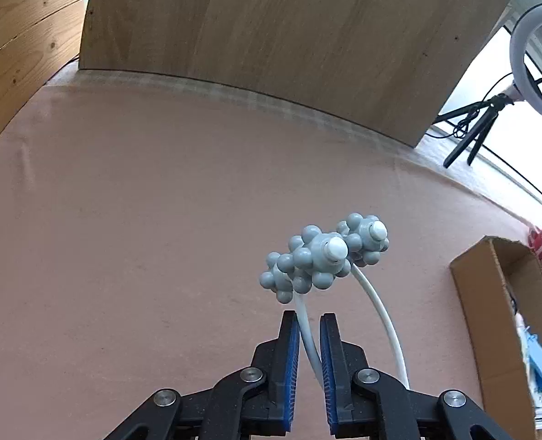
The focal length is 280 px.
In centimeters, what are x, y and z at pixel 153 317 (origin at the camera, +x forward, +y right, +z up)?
(16.5, -7.8, -6.1)

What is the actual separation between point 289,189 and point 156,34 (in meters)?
0.269

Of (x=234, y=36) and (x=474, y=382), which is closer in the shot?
(x=474, y=382)

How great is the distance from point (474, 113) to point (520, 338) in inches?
16.37

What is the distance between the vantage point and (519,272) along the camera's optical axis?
30.0 cm

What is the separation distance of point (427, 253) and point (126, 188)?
31.1 centimetres

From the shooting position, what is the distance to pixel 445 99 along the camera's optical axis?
0.360 metres

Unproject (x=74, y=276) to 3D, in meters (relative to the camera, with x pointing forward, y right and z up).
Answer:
(0.160, -0.139, -0.035)

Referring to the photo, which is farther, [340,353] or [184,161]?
[184,161]

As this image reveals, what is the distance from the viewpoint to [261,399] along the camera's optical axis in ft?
0.225

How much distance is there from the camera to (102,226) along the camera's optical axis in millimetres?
188

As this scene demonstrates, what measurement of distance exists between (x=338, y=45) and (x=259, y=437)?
41.4 centimetres

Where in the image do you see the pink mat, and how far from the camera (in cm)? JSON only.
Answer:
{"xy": [124, 217], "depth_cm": 19.9}

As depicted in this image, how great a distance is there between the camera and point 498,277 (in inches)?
8.44

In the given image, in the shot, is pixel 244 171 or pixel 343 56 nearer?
pixel 244 171

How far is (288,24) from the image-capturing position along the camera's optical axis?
29.4 cm

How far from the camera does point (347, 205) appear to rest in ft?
0.927

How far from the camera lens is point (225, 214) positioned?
229 mm
